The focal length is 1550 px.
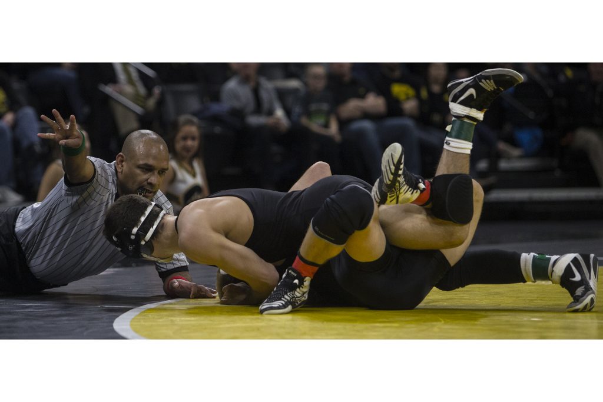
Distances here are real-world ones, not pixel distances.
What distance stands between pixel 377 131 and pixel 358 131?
0.96ft

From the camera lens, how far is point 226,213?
5863mm

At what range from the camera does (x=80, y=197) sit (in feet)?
22.1

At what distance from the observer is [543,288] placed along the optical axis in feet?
24.6

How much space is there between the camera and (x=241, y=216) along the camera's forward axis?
5.93 metres

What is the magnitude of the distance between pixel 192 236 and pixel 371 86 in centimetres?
887

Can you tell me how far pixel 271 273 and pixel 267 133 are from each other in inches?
296

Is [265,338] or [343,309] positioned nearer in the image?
[265,338]

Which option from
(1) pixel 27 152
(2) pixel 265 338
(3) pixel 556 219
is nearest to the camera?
(2) pixel 265 338

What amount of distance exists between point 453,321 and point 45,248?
7.28 ft

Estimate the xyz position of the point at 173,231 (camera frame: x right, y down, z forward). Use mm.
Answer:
(-488, 117, 5891)

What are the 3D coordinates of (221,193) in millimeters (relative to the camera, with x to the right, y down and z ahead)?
(-315, -30, 6105)

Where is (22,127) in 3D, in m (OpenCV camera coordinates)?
(-2.39, -0.63, 13.24)

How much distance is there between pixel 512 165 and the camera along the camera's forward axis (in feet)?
54.4

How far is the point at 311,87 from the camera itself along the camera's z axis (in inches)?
524

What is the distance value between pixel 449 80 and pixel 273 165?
277cm

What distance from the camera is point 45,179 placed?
9.95 metres

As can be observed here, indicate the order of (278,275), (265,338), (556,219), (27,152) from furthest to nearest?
(556,219)
(27,152)
(278,275)
(265,338)

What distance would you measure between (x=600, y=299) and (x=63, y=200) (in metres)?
2.38

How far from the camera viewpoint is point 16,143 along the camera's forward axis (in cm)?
1344

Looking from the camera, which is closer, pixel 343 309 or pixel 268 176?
pixel 343 309

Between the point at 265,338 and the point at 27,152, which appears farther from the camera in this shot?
the point at 27,152

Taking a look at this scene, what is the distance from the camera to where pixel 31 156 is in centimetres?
1327
